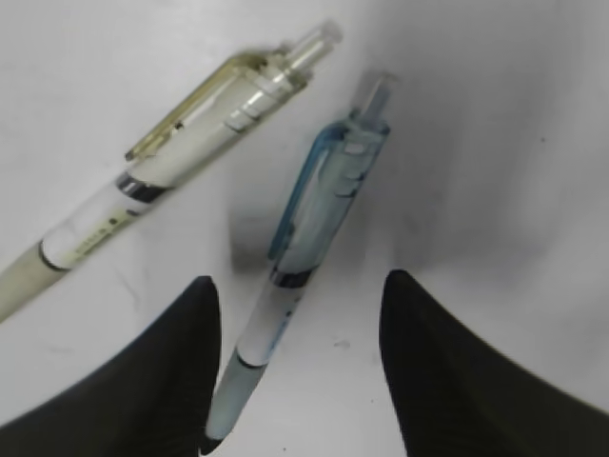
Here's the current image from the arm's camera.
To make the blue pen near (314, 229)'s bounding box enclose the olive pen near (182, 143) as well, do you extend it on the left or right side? left
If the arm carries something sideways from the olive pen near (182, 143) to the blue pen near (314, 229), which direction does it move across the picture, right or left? right
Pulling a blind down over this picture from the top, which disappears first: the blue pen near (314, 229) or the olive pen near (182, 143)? the olive pen
